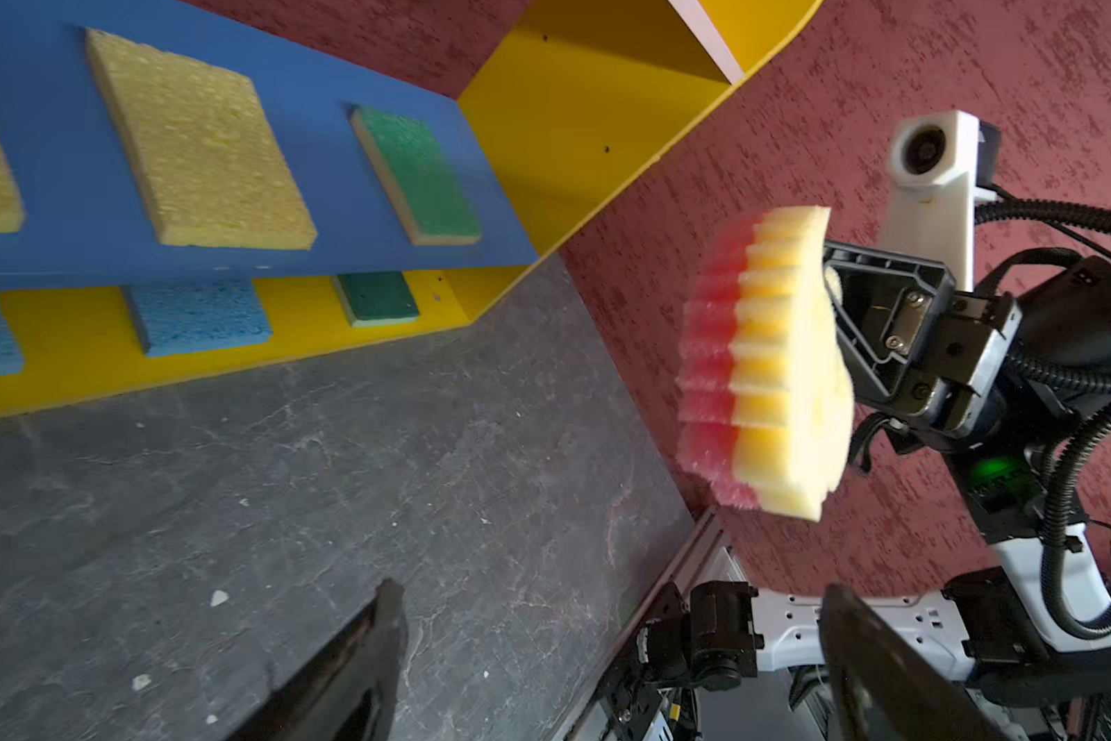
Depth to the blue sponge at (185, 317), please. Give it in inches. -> I'd say 13.4 in.
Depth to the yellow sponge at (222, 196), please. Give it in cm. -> 26.5 cm from the camera.
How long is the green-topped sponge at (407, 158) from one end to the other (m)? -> Somewhere around 0.122 m.
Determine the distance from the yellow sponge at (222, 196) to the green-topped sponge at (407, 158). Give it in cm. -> I get 15.5 cm.
